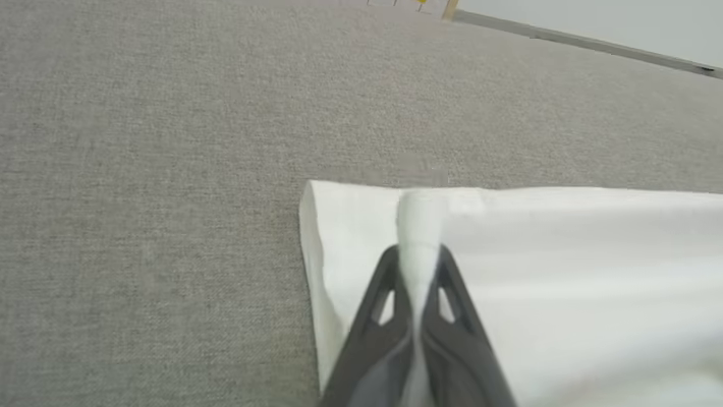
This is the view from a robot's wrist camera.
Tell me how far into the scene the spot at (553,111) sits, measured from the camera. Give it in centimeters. Approx. 31.8 centimeters
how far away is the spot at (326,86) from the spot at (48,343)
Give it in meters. Approx. 0.172 meters
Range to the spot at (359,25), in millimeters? Approx. 327 millimeters
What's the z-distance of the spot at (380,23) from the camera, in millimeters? Approx. 339 millimeters
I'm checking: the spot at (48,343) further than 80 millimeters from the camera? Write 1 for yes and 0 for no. 1
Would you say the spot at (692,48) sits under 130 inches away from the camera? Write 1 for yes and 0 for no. 1
